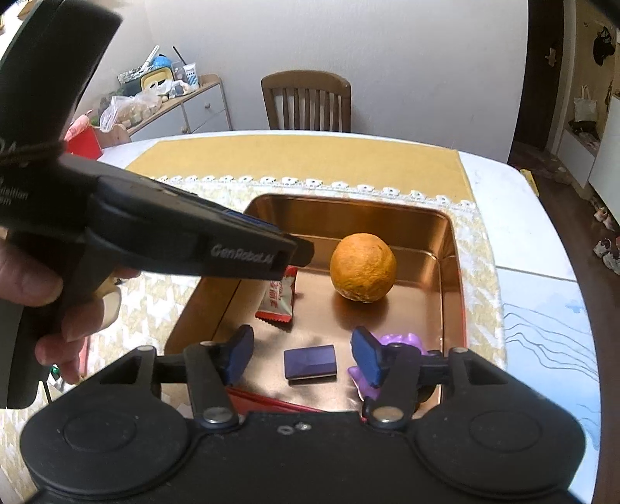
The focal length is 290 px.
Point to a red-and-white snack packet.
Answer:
(278,300)

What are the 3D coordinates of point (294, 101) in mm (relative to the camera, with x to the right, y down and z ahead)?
(-42, -683, 1065)

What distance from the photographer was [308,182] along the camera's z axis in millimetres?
388

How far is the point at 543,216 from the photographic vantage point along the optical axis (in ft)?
1.01

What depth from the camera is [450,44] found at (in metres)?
0.72

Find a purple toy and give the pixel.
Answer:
(413,340)

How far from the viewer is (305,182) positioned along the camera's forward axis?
0.39m

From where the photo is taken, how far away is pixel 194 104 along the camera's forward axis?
37.41 inches

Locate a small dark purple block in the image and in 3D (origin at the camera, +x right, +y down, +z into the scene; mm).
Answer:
(310, 363), at (4, 68, 192)

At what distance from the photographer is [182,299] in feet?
0.90

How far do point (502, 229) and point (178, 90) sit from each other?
3.872 feet

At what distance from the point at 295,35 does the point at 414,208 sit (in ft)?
3.52

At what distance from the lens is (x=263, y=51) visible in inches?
37.22

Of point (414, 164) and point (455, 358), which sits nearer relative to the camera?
point (455, 358)

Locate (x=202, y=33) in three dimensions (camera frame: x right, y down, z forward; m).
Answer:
(-0.448, -1.020, 0.901)

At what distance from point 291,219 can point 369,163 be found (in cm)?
20.0

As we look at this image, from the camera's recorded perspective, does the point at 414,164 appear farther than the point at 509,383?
Yes

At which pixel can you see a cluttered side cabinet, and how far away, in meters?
[167,97], 0.931 meters

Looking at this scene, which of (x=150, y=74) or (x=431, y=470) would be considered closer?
(x=431, y=470)

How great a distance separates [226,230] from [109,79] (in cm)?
123.3

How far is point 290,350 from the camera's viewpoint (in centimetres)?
20.3
